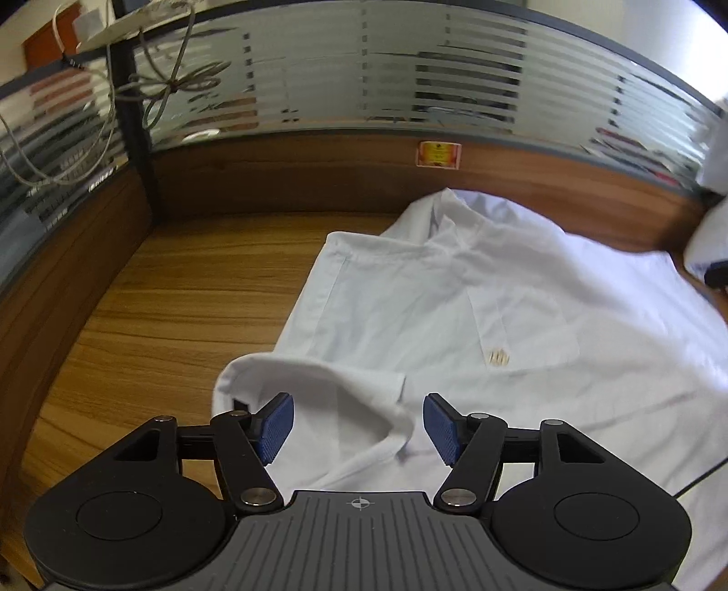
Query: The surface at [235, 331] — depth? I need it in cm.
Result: Around 36.7 cm.
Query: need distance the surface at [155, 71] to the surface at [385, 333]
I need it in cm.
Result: They're about 50.0 cm apart.
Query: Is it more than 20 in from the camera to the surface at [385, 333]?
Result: No.
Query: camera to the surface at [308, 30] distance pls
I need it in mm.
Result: About 325 mm from the camera.
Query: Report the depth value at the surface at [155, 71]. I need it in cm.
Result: Estimated at 34.2 cm.
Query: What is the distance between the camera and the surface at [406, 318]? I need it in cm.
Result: Somewhere near 34.1 cm.
